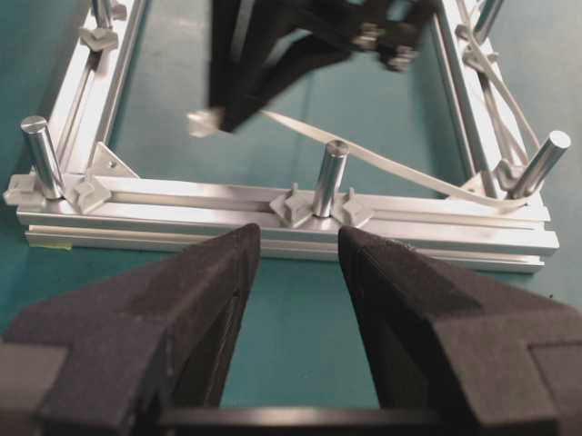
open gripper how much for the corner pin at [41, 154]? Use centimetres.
1.2 cm
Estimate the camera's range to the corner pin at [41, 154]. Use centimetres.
28.6 cm
